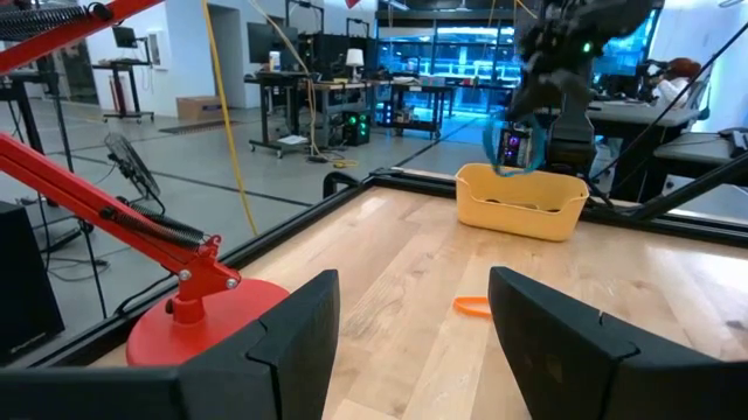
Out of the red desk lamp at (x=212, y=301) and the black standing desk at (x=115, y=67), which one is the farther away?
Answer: The black standing desk.
